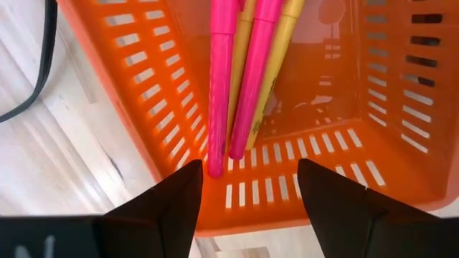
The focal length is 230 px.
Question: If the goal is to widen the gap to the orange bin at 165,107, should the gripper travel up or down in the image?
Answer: down

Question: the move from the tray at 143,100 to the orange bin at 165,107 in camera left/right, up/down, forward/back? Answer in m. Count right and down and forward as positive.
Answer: 0.005, 0.001, 0.013

